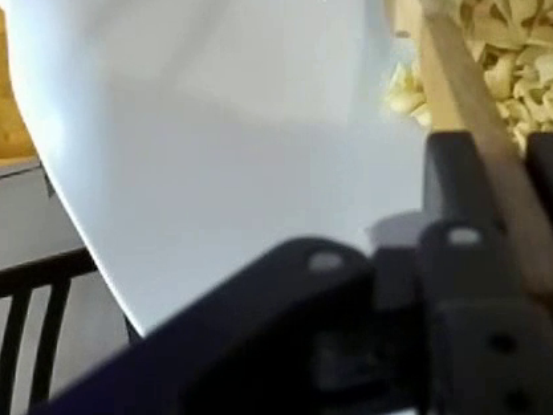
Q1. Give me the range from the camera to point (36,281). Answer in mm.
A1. The depth is 1024 mm.

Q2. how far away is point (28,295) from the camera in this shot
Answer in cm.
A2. Roughly 102.5 cm from the viewpoint.

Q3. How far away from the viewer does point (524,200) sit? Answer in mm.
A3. That's 150 mm.

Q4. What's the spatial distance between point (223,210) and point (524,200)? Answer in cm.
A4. 24.4 cm or so.

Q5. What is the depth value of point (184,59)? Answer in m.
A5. Depth: 0.388 m.

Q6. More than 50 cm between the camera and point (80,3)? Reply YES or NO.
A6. NO.

